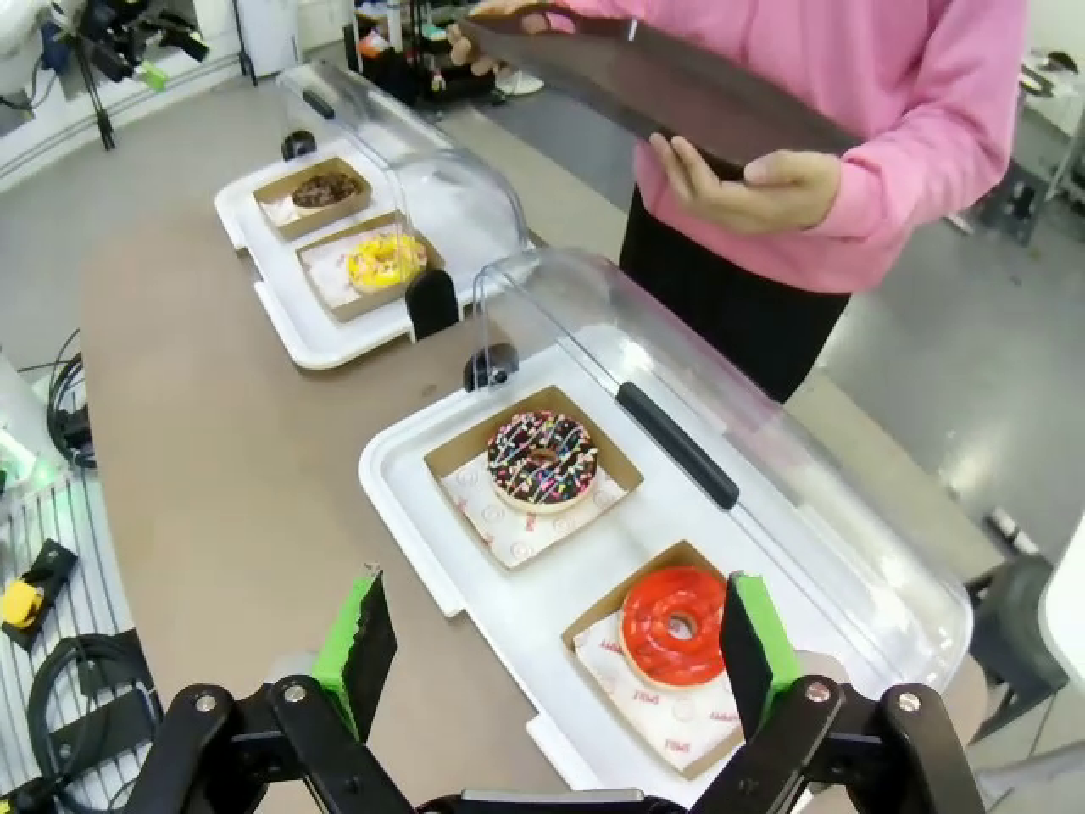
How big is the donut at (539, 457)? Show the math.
True size ≈ 8.8 cm
Edge pixels: (489, 462), (595, 462)
Size in the image = 595 - 489 = 106 px
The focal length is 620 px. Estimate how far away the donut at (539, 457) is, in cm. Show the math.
Distance from the camera = focal length * true size / size in the image = 620 * 8.8 / 106 = 51.5 cm
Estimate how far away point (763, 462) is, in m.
0.339
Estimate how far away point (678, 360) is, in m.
0.388
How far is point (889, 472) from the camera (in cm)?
164.2
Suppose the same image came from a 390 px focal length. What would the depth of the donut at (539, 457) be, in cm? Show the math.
Distance from the camera = focal length * true size / size in the image = 390 * 8.8 / 106 = 32.4 cm
